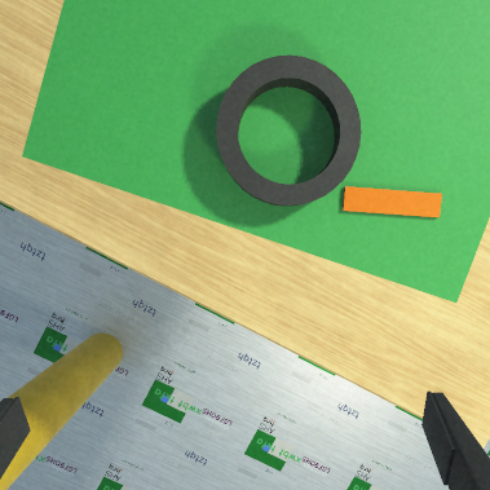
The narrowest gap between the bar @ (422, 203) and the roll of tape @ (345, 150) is 0.6 cm.
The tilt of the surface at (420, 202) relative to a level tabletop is 0 degrees.
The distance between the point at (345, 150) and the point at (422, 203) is 8.0 cm.
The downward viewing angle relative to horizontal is 87 degrees.
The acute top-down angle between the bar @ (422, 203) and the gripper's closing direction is 5 degrees.
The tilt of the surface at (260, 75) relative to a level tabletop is 1 degree.
